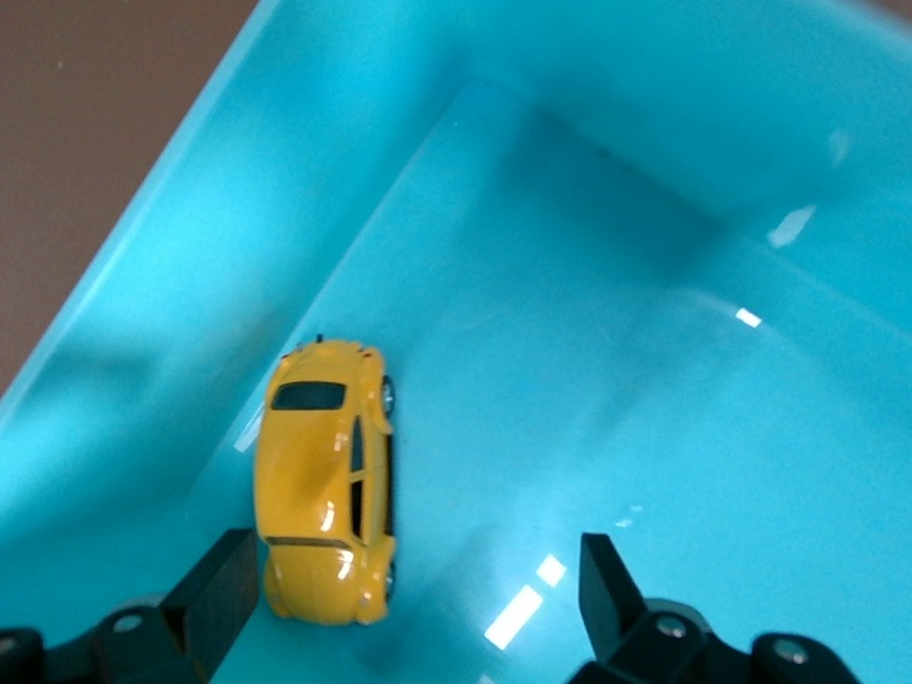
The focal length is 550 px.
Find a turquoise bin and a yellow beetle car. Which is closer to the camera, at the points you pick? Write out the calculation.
Turquoise bin: at (613, 227), depth: about 20.6 cm
Yellow beetle car: at (324, 466), depth: about 18.6 cm
Compare the depths: 18.6 < 20.6
Closer: yellow beetle car
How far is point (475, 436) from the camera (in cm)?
21.5
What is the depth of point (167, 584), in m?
0.193
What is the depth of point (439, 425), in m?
0.218
